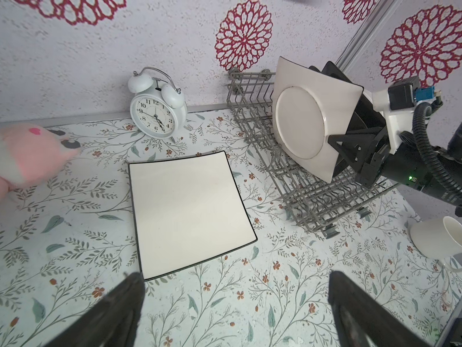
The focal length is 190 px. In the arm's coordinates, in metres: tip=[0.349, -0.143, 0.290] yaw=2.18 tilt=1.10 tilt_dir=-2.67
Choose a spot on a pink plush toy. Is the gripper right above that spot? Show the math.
Pink plush toy: pixel (23, 156)
Where the gripper would land: (189, 308)
Gap right in the image ≈ -0.277 m
Gap up in the image ≈ 0.175 m
Image right, in the arm's axes = (cos(yaw), sin(yaw)) = (cos(2.18), sin(2.18)) = (-0.572, 0.820)
Image up, in the arm's axes = (-sin(yaw), cos(yaw)) = (-0.820, -0.572)
Move = gap right * image right + gap up * image up = -0.277 * (-0.572, 0.820) + 0.175 * (-0.820, -0.572) = (0.015, -0.327) m
New position = tip + move = (0.349, -0.143) + (0.015, -0.327) = (0.364, -0.470) m
Distance to move = sqrt(0.015^2 + (-0.327)^2) = 0.327 m
Lined up (within 0.02 m)? 0.327 >= 0.02, so no
